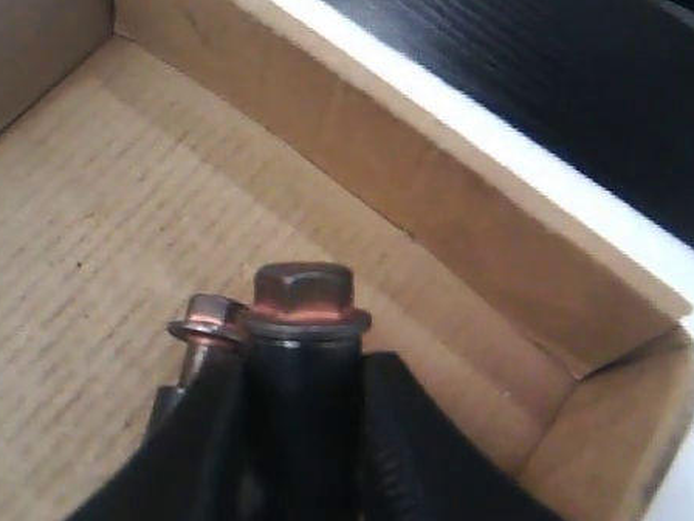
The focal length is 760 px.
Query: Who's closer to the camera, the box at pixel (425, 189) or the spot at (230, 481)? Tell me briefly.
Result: Looks like the spot at (230, 481).
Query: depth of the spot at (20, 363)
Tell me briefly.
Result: The camera is 171 millimetres from the spot at (20, 363).
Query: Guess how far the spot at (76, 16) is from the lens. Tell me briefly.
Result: The depth is 183 millimetres.
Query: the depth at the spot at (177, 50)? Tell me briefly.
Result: Roughly 194 millimetres from the viewpoint.
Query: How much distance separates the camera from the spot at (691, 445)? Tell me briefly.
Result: About 196 millimetres.
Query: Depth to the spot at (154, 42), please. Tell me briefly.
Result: Somewhere near 196 millimetres.
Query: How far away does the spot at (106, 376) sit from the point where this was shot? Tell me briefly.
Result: That's 174 millimetres.
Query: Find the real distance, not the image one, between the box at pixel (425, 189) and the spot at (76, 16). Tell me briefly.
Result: Somewhere around 97 millimetres.
